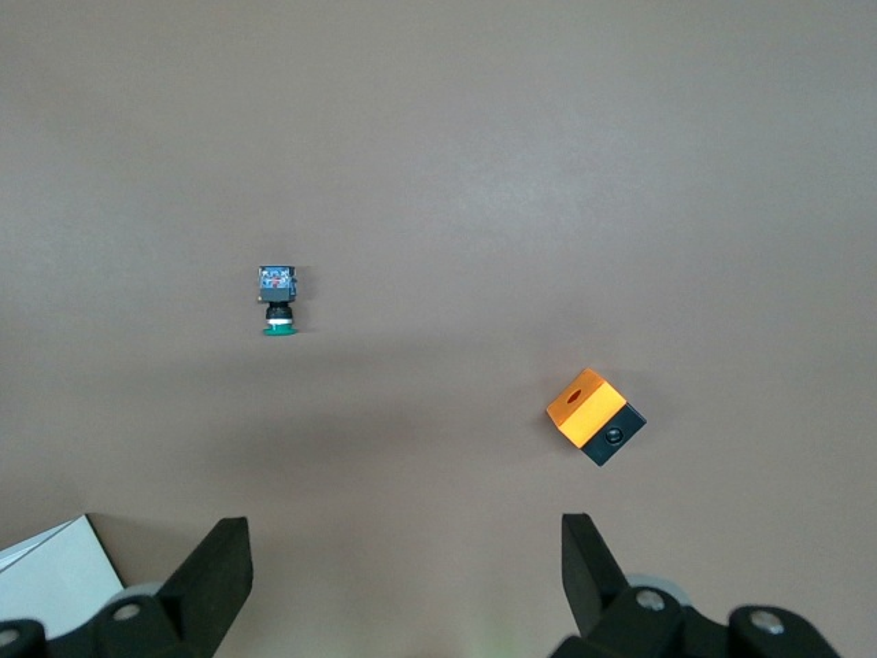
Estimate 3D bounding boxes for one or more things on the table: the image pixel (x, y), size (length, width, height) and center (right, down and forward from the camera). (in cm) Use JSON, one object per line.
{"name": "orange and black block", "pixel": [589, 413], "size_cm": [7.3, 7.0, 7.5], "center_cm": [17.0, 9.3, 59.4]}

